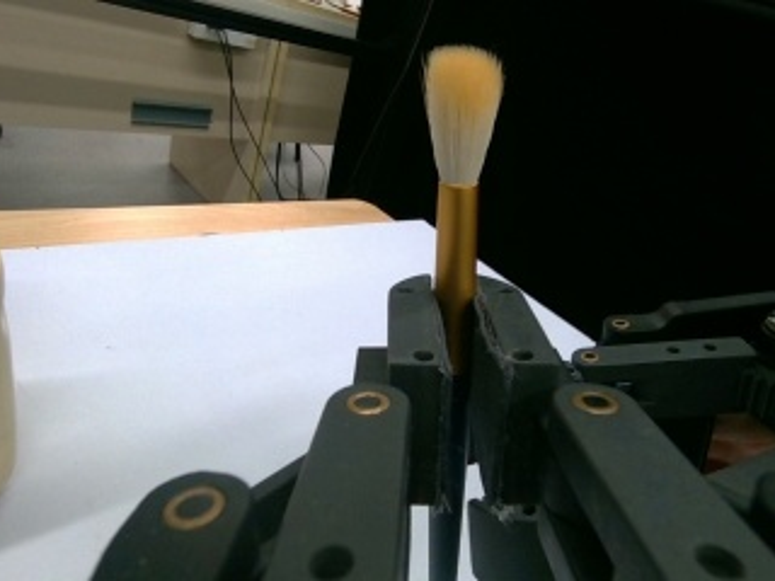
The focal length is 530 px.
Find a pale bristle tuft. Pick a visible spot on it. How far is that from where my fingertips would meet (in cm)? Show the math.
Where the fingertips would meet: at (442, 325), depth ~ 11.4 cm
Pale bristle tuft: at (463, 66), depth ~ 8.7 cm
Forward = object depth - fingertip depth = 8.7 - 11.4 = -2.7 cm
Right of the fingertips ~ 0.1 cm
Down from the fingertips ~ -4.5 cm
Distance = sqrt(forward**2 + right**2 + down**2) = sqrt((-2.7)**2 + 0.1**2 + (-4.5)**2) = 5.2 cm
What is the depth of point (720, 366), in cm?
14.8
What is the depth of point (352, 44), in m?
1.289
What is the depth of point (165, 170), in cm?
197.1
